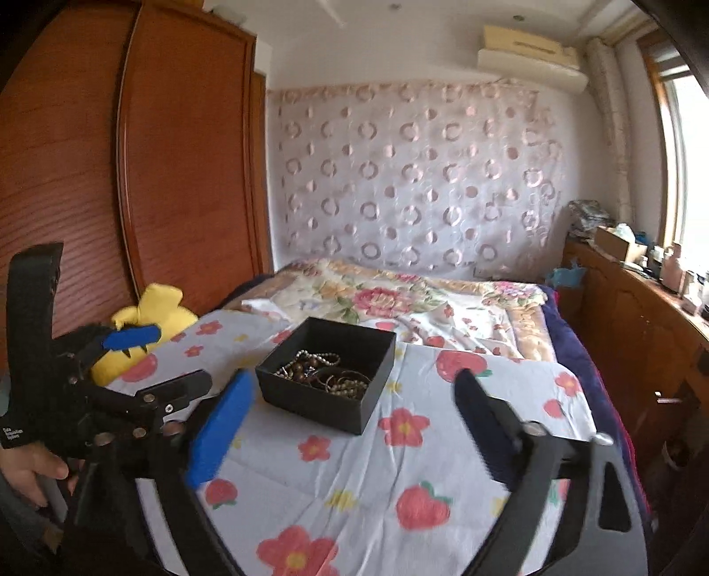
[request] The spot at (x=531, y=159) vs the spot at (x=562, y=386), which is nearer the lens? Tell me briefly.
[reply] The spot at (x=562, y=386), it seems.
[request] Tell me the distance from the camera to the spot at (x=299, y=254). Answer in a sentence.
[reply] The camera is 2.36 m from the spot at (x=299, y=254).
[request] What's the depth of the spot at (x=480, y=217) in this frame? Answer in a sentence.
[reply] It's roughly 1.80 m from the lens.
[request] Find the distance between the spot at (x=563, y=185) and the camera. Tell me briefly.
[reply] About 1.46 m from the camera.
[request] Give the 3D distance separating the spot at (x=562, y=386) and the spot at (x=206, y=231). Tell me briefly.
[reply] Roughly 1.24 m in a straight line.
